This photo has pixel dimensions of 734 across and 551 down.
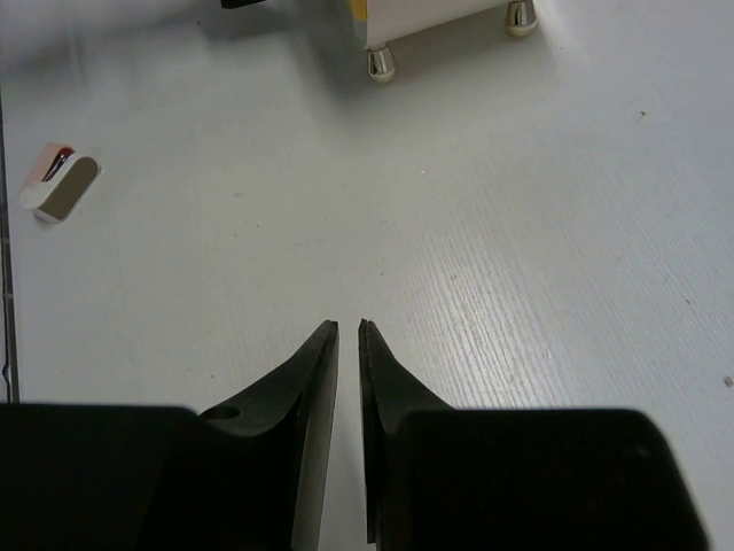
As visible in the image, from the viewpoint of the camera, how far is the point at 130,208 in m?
0.380

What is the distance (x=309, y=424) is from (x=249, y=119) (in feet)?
1.183

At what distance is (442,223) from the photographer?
34.4 cm

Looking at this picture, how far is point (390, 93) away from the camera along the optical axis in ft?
1.265

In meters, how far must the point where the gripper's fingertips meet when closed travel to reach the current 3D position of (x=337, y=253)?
0.201

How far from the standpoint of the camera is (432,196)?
13.84 inches

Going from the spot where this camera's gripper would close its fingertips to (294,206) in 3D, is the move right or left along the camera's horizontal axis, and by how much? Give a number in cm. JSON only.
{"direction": "left", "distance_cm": 5.3}

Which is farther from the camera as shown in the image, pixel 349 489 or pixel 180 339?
pixel 180 339

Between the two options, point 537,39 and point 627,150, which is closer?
point 627,150

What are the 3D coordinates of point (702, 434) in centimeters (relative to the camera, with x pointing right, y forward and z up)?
(21.2, 28.1, -9.6)

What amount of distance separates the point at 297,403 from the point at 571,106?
371 mm

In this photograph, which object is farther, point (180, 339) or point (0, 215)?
point (0, 215)

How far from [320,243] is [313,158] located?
77mm

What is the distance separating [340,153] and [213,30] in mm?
195

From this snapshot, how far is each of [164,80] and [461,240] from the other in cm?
31.7

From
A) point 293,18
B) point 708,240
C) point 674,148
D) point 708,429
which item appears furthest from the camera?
point 293,18

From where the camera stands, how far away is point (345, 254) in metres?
0.345

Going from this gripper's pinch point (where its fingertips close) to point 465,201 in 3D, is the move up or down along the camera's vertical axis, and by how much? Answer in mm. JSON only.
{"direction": "up", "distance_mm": 79}

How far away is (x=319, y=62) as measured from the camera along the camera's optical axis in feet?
1.327

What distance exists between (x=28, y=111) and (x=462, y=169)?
0.415m

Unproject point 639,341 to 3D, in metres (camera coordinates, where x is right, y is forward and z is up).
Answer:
(0.185, 0.302, -0.040)

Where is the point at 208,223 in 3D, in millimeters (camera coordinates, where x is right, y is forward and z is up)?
(-130, 367, 48)

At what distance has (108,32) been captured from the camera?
17.61 inches

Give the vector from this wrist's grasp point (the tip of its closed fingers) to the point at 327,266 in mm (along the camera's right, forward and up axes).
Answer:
(-24, 194, 28)

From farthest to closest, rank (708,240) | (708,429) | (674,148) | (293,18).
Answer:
(293,18)
(674,148)
(708,240)
(708,429)

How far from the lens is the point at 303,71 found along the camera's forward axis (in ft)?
1.323

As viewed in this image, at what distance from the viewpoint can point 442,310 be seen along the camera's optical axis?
32.3cm
